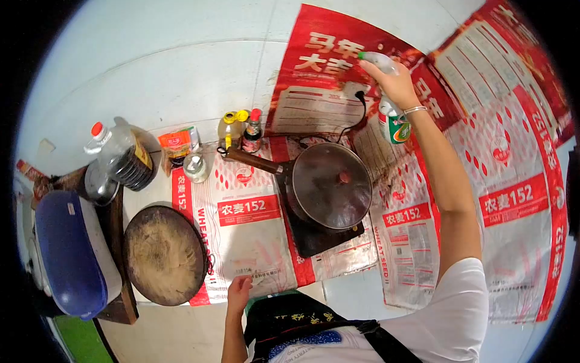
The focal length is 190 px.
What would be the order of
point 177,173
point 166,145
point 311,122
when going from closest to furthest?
point 166,145 < point 177,173 < point 311,122

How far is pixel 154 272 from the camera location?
45.5cm

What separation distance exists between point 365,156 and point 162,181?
83.4 cm

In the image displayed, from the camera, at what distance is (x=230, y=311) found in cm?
37.9

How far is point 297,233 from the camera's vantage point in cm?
61.1

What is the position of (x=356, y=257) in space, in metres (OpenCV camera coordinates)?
(0.242, 0.265, 0.711)

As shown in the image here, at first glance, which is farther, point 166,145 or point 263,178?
point 263,178

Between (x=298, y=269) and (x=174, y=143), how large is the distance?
0.633 m

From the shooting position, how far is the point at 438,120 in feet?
1.281

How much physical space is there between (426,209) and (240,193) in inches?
25.12

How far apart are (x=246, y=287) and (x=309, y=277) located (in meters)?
0.275

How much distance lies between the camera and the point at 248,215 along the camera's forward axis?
641mm

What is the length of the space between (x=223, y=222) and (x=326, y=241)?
368 millimetres

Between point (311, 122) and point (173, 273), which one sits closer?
point (173, 273)

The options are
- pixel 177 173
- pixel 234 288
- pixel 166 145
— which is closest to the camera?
pixel 234 288

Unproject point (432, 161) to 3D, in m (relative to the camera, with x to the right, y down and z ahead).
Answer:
(0.220, -0.052, 0.245)

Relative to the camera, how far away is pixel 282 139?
757 millimetres

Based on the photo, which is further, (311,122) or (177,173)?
(311,122)

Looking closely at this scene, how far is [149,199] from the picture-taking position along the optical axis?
1.795 feet

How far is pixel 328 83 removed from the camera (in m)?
0.493

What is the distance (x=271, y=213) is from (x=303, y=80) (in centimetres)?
45.8

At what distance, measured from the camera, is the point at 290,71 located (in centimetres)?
42.3

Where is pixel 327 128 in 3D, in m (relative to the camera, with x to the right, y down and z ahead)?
(0.129, -0.280, 0.771)
